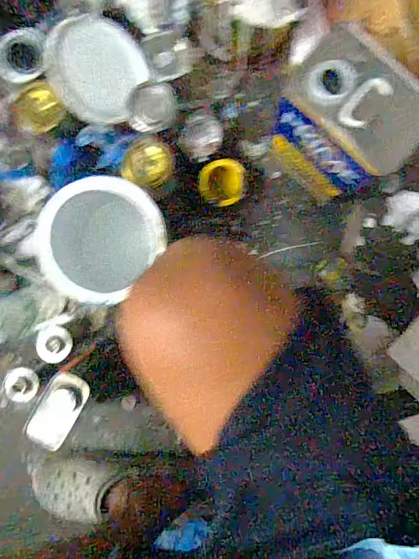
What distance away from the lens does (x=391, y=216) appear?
69.7 centimetres

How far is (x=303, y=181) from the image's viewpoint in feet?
2.288

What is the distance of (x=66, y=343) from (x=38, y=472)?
283 mm

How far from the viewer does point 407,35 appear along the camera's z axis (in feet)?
1.701

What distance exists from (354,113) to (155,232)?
0.282m

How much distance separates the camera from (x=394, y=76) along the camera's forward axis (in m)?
0.465

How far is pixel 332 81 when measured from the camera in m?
0.457

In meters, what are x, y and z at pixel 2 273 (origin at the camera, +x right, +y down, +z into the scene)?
(-0.351, -0.010, 0.672)

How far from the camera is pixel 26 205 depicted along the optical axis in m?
0.668

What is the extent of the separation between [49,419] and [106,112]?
46.4 centimetres

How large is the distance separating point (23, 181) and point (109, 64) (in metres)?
0.232

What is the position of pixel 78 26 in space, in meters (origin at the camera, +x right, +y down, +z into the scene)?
(-0.191, -0.370, 0.580)

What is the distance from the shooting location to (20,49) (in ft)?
1.897

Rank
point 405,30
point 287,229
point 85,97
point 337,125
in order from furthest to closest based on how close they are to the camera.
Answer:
point 287,229 → point 85,97 → point 405,30 → point 337,125

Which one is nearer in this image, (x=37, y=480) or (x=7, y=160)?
(x=7, y=160)

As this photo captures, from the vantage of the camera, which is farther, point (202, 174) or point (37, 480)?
point (37, 480)

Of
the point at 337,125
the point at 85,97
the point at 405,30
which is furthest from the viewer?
the point at 85,97

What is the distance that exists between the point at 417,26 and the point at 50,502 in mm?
915

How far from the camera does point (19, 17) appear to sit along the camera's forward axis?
0.598m

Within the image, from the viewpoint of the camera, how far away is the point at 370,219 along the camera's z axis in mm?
703

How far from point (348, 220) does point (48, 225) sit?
496mm

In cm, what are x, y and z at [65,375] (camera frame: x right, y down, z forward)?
(-20.1, 13.4, 55.4)

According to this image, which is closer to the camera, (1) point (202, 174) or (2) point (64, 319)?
(1) point (202, 174)
